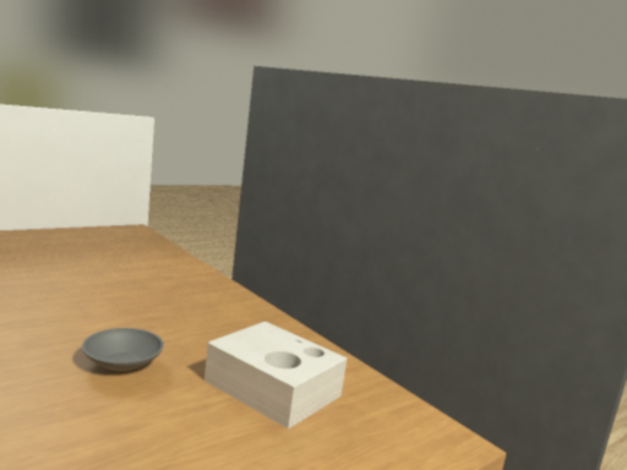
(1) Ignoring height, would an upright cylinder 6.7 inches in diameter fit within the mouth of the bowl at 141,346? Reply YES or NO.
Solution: NO
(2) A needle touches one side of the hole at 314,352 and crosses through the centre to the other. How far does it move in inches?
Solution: 1.2 inches
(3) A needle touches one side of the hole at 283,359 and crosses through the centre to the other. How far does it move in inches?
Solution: 2.0 inches
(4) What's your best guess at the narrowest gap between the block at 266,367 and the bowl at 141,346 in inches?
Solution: 2.7 inches
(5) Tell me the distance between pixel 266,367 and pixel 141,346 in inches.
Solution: 9.0 inches
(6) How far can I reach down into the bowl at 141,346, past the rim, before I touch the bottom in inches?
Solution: 1.0 inches
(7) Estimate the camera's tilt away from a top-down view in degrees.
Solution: 76°
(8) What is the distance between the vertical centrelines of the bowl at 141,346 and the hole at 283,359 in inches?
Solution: 9.3 inches
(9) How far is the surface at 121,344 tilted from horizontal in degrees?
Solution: 37°
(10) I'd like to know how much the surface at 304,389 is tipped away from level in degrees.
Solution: 89°
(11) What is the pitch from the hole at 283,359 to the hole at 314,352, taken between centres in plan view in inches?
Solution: 2.2 inches
